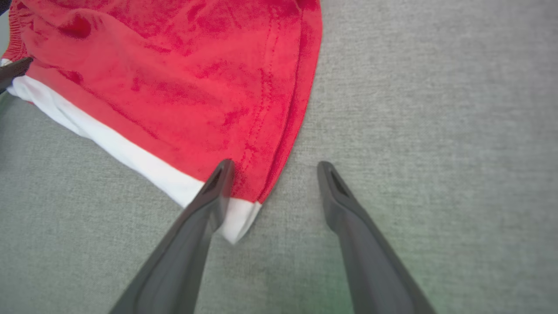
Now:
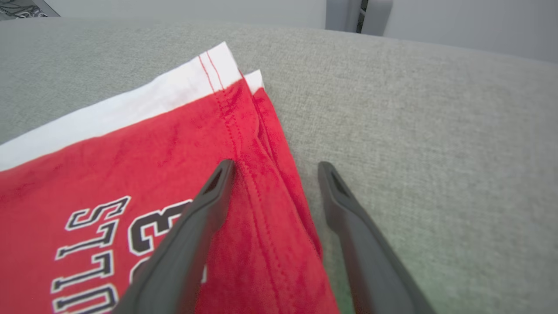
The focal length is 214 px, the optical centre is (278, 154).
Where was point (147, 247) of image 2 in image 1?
out of view
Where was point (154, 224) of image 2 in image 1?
out of view
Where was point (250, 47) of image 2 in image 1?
out of view
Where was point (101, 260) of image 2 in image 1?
out of view
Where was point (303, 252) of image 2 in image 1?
moved
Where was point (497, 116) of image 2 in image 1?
out of view
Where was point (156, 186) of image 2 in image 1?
out of view
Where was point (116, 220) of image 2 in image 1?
out of view
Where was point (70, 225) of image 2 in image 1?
out of view
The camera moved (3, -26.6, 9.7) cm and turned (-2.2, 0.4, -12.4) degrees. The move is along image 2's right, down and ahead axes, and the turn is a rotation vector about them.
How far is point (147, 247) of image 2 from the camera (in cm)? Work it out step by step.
Match in image 1: out of view, so can't triangulate
Estimated depth ≈ 8.8 cm
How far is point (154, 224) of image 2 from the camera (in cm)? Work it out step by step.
Match in image 1: out of view, so can't triangulate
Estimated depth ≈ 9.3 cm
